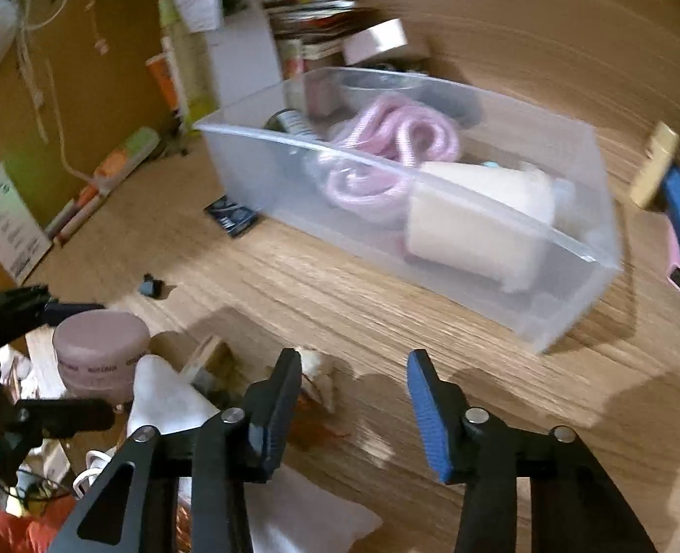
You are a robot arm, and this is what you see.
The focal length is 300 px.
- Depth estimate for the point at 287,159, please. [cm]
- Around 15.8 cm.
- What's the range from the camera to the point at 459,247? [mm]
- Around 132 mm.
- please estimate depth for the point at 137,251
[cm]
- Around 22.7 cm.
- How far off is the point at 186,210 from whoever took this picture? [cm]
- Around 25.1 cm.
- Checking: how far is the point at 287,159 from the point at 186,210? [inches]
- Around 5.8 in.
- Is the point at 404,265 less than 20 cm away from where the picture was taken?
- Yes.
